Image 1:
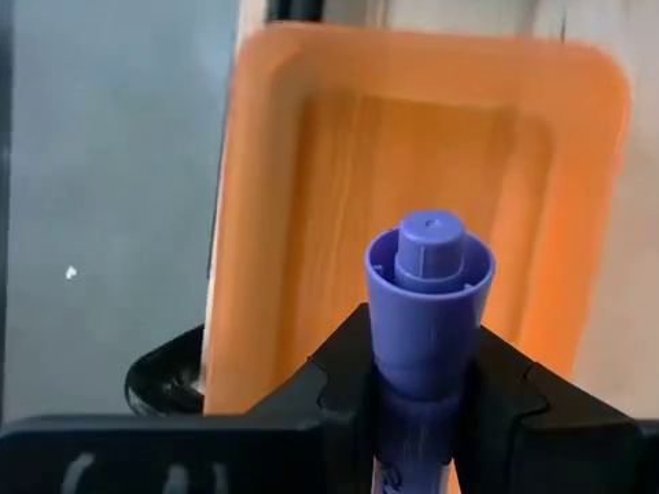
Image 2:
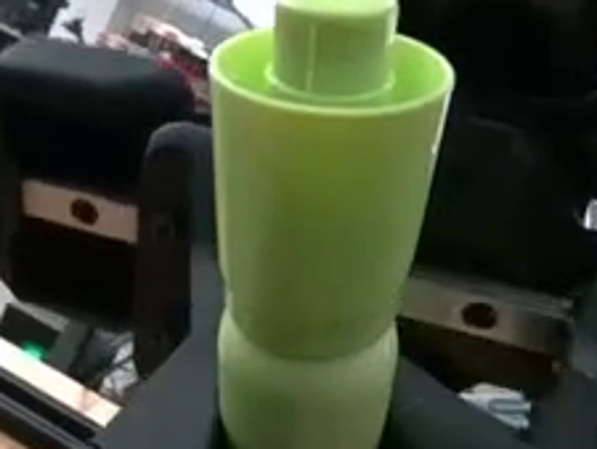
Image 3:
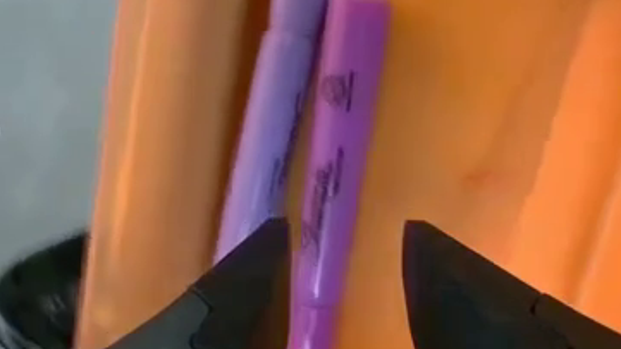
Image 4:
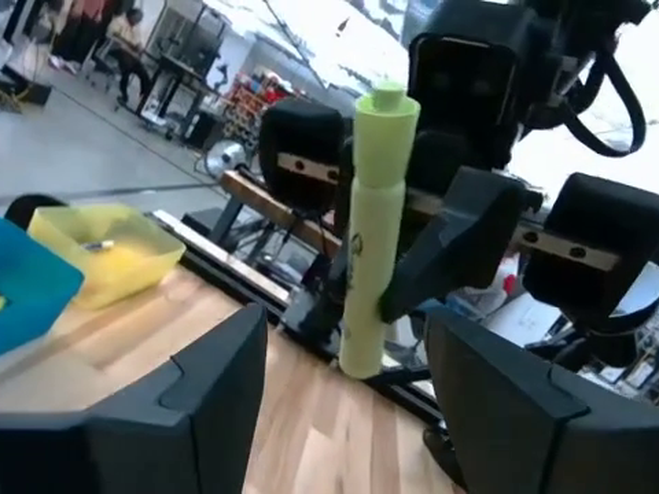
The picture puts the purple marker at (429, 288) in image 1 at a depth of 60 millimetres.
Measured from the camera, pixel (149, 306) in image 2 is 166 millimetres away.
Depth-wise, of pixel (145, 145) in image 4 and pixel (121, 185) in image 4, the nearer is pixel (121, 185) in image 4.
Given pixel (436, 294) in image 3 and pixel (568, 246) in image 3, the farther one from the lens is pixel (568, 246) in image 3.
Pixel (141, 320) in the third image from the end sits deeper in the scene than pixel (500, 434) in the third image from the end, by 87 millimetres.
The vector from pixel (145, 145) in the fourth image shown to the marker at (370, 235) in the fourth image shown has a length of 5353 millimetres.
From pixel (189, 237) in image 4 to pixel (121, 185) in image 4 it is 3057 millimetres.
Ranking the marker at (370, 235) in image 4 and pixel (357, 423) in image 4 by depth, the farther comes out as pixel (357, 423) in image 4.
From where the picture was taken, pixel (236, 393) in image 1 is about 195 millimetres away.
